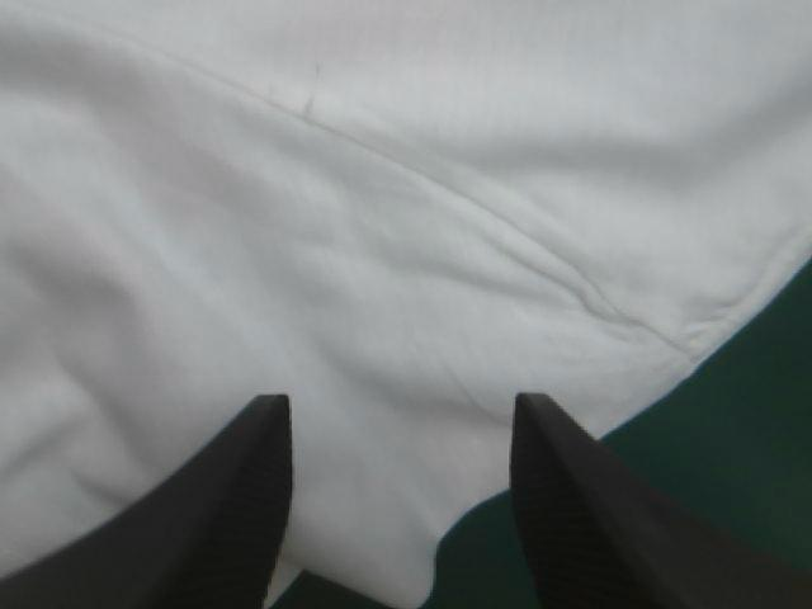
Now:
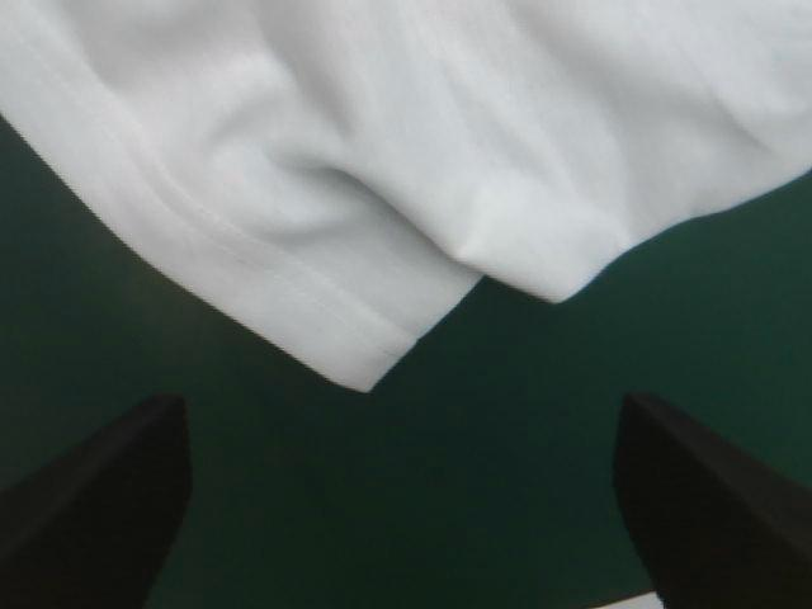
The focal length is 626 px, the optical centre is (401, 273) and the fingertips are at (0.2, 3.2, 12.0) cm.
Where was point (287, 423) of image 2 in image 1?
out of view
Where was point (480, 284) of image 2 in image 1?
[300, 578]
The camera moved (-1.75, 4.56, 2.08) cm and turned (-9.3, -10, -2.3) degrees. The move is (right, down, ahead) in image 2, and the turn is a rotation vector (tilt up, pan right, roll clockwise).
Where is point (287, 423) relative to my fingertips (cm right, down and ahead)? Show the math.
Match in image 1: out of view, so can't triangulate
Depth ≈ 17.0 cm
Right of the camera = (x - centre x) · depth / focal length = (287 - 401) · 17.0 / 626 = -3.1 cm
Down from the camera = (y - centre y) · depth / focal length = (423 - 273) · 17.0 / 626 = 4.1 cm
Offset = (right, down, depth) - fingertips = (-3.1, 4.1, 17.0) - (0.2, 3.2, 12.0) = (-3.3, 0.9, 5.0) cm
Between the fingers? no
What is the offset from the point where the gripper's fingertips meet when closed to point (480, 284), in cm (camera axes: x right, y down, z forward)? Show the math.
Match in image 1: (300, 578)
Lens distortion: small
Corrected for the turn = (300, 578) rotated by (9.3, 10, 2.3) degrees = (404, 455)
Parallax in y = 455 - 284 = 171 px
Pixels from centre = 455 - 273 = 182 px
Depth = (focal length · move down - pixels from centre · move ahead) / parallax = (626 · 4.56 - 182 · 2.08) / 171 = (2854.56 - 378.56) / 171 = 2476 / 171 = 14.5 cm
Right of the camera = (x - centre x) · depth / focal length = (480 - 401) · 14.5 / 626 = 1.8 cm
Down from the camera = (y - centre y) · depth / focal length = (284 - 273) · 14.5 / 626 = 0.3 cm
Offset = (right, down, depth) - fingertips = (1.8, 0.3, 14.5) - (0.2, 3.2, 12.0) = (1.6, -2.9, 2.5) cm
Between the fingers? no
